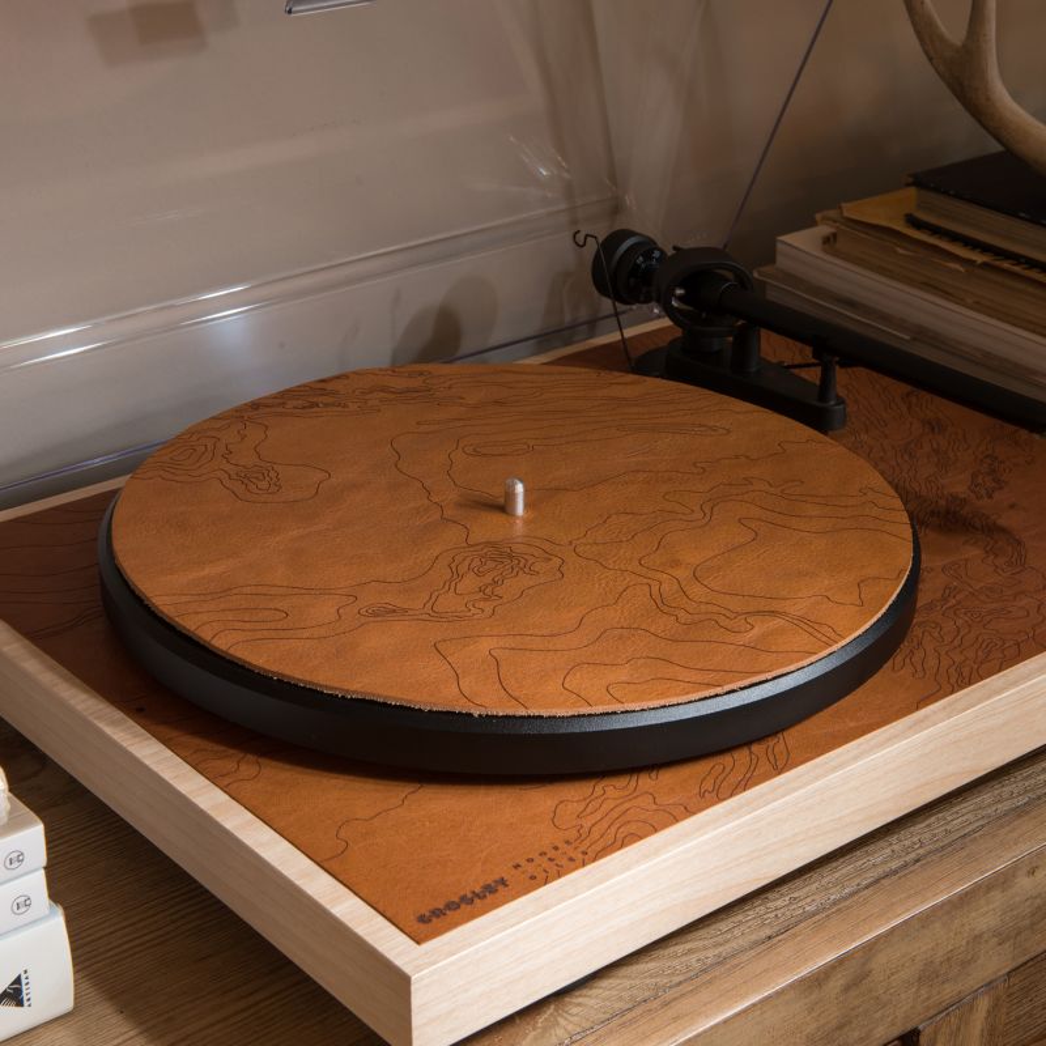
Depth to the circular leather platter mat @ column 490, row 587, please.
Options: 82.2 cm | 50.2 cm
82.2 cm

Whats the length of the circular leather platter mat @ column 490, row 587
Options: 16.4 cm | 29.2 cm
29.2 cm

